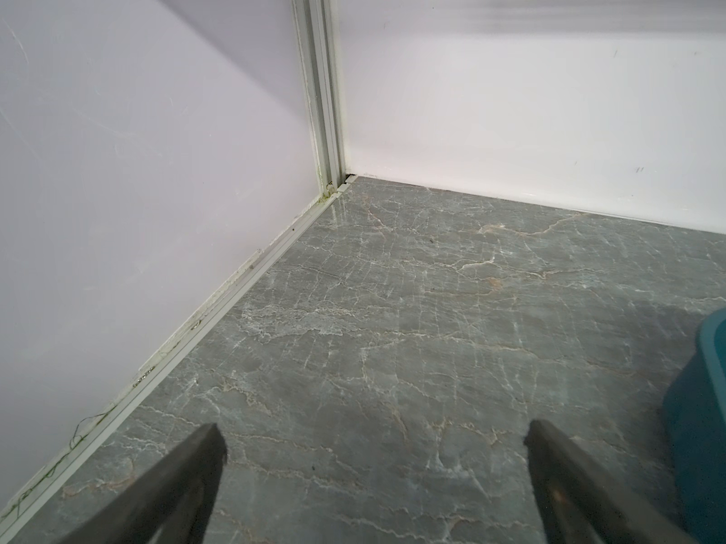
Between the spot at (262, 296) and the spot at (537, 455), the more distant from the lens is the spot at (262, 296).
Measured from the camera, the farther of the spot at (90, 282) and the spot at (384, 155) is the spot at (384, 155).
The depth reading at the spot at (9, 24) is 17.5 centimeters.
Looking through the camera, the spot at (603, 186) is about 36.9 centimeters away.
